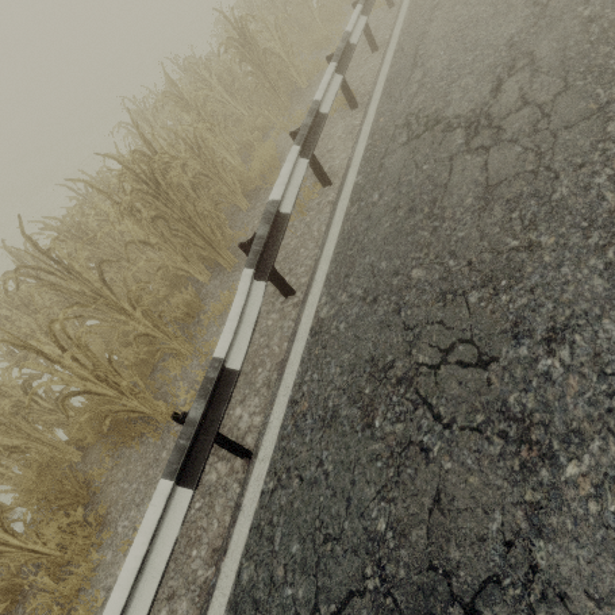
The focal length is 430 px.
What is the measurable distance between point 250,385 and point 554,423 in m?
2.94

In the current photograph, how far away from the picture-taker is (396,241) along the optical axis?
14.4 feet

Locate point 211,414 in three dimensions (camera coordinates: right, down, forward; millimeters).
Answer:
(-734, 839, 3424)

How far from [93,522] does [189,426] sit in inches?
85.3

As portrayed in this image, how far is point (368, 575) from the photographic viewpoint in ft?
8.57

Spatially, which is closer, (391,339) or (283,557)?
(283,557)

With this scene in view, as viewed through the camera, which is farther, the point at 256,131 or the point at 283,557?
the point at 256,131

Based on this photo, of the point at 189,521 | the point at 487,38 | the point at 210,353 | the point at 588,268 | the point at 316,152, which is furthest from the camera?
the point at 316,152

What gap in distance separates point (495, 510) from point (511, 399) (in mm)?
709

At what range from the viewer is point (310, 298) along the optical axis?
15.4ft

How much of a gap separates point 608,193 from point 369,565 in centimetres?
327

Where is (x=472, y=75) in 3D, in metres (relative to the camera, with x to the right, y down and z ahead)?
(2.16, -3.01, 5.55)

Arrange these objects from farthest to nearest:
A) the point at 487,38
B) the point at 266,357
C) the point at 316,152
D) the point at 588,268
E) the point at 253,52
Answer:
the point at 253,52, the point at 316,152, the point at 487,38, the point at 266,357, the point at 588,268

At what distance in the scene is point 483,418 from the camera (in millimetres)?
2773

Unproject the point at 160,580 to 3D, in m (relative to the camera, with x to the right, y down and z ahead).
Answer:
(-0.93, 1.75, 2.81)

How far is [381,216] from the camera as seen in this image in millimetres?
4812

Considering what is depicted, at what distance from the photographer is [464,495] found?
2557mm

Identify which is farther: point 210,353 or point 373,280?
point 210,353

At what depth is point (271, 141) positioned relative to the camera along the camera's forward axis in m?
7.34

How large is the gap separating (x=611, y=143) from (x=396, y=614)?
3972 mm

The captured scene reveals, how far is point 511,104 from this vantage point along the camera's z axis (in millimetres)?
4677

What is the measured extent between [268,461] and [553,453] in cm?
221
